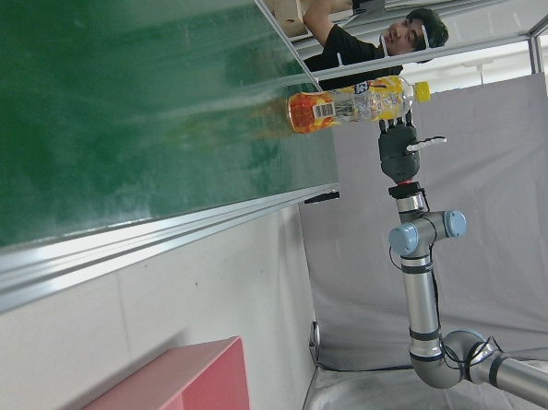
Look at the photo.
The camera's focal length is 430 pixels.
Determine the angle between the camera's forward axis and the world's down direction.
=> 76°
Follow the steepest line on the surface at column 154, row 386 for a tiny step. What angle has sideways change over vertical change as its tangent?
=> 5°
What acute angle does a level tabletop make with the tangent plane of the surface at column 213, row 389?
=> 84°
